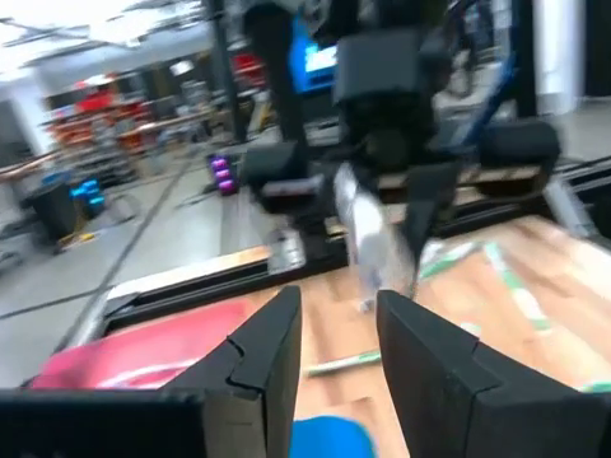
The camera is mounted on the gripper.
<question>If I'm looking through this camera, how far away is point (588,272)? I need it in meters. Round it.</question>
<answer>Depth: 0.51 meters.</answer>
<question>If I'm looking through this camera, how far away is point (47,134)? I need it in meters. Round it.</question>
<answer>Depth: 4.96 meters.</answer>
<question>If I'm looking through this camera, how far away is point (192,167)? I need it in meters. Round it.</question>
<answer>Depth: 5.56 meters.</answer>
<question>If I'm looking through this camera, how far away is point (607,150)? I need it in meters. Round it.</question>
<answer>Depth: 2.92 meters.</answer>
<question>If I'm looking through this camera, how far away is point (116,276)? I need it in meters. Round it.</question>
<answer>Depth: 3.12 meters.</answer>
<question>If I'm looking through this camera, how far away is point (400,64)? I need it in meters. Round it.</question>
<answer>Depth: 0.21 meters.</answer>
